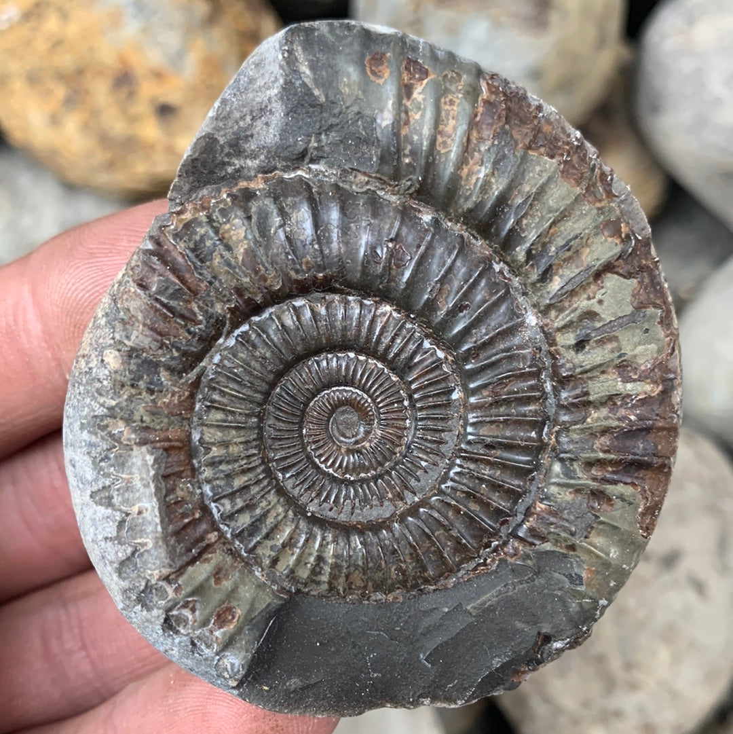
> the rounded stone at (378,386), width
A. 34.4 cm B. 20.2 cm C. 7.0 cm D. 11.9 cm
C
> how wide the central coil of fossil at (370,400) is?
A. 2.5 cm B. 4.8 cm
B
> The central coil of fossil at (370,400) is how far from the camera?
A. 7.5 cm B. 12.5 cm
B
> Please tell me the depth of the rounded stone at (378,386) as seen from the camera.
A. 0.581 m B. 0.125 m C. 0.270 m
B
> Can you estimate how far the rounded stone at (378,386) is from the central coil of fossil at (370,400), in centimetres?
0.2 cm.
